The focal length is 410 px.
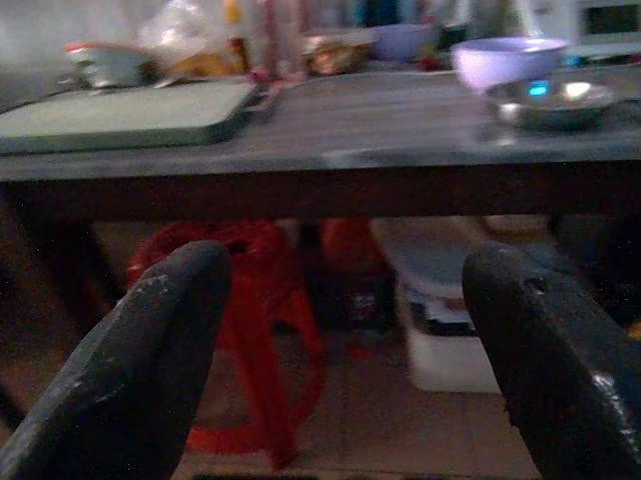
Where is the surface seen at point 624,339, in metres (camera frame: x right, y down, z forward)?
(0.045, 0.015, 0.061)

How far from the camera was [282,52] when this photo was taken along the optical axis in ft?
2.319

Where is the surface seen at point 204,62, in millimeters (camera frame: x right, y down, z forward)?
(-212, -314, 708)

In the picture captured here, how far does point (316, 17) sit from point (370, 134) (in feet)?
1.547

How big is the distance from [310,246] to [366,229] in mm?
135

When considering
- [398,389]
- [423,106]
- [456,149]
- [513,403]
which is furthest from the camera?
[398,389]

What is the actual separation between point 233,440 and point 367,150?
2.215 feet

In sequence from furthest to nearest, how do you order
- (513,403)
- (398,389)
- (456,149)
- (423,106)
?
1. (398,389)
2. (423,106)
3. (456,149)
4. (513,403)

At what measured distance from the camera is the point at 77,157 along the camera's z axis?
461 millimetres

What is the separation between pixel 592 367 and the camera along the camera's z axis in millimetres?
57

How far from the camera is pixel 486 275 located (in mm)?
89

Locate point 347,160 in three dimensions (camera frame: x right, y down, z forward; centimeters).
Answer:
(2.1, -8.0, 40.5)

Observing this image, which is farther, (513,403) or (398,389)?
(398,389)

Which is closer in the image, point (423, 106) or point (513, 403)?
point (513, 403)

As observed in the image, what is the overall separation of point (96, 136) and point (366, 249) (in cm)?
61.4

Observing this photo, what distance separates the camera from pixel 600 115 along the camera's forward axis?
1.317ft

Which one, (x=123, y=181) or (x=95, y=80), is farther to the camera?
(x=95, y=80)

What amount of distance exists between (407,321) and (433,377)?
0.475 ft

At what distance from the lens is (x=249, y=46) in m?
0.719

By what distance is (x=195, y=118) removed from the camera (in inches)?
18.95

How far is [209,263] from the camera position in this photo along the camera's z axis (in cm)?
8.6

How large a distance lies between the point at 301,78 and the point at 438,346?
60.0 cm

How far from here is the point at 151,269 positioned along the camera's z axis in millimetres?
77
